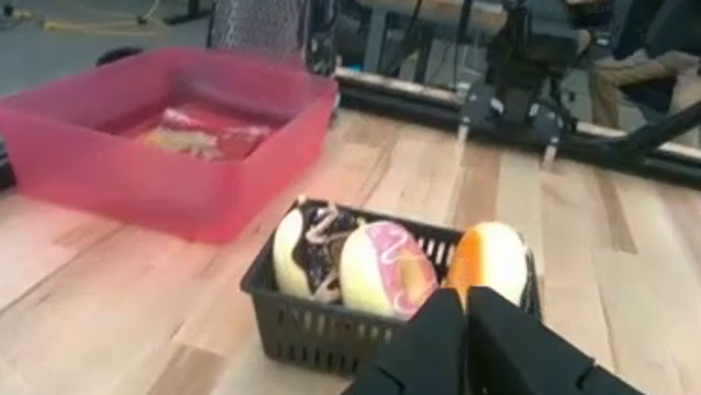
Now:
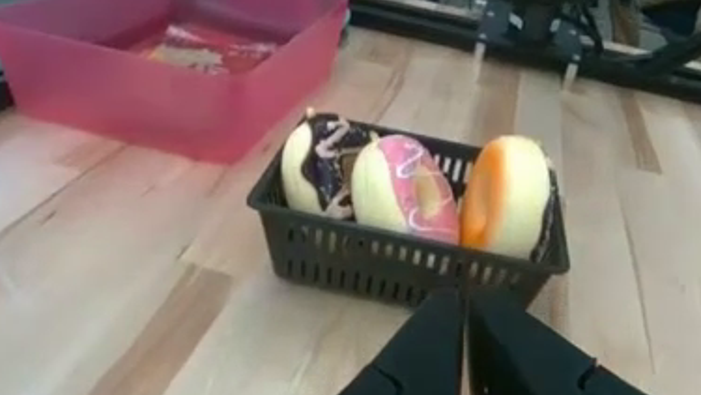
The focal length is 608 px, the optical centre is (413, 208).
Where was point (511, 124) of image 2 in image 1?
[493, 205]
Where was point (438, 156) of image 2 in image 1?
[422, 240]
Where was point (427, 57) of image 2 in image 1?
[412, 138]
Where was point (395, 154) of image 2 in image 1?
[381, 240]
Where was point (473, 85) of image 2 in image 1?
[456, 167]
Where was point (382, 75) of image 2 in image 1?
[369, 157]
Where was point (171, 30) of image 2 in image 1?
[168, 114]
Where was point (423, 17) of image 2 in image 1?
[409, 100]
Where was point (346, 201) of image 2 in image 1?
[334, 284]
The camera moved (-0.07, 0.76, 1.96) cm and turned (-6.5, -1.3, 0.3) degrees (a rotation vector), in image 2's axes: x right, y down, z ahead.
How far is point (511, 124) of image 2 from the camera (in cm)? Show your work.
In image 1: (493, 205)
Lens distortion: small
Without the rotation = (493, 205) rotated by (6.5, 1.3, -0.3) degrees = (508, 135)
Parallax in y = 135 − 124 = 11 px
Pixels from centre = 135 − 208 = -73 px
Depth = (focal length × move down − pixels from centre × move ahead) / parallax = (608 × 0.76 − (-73) × 1.96) / 11 = (462.08 − (-143.08)) / 11 = 605.16 / 11 = 55.0 cm
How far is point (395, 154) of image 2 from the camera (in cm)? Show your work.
In image 1: (381, 240)
Lens distortion: small
Without the rotation = (381, 240) rotated by (6.5, 1.3, -0.3) degrees = (395, 171)
Parallax in y = 171 − 154 = 17 px
Pixels from centre = 171 − 208 = -37 px
Depth = (focal length × move down − pixels from centre × move ahead) / parallax = (608 × 0.76 − (-37) × 1.96) / 17 = (462.08 − (-72.52)) / 17 = 534.6 / 17 = 31.4 cm
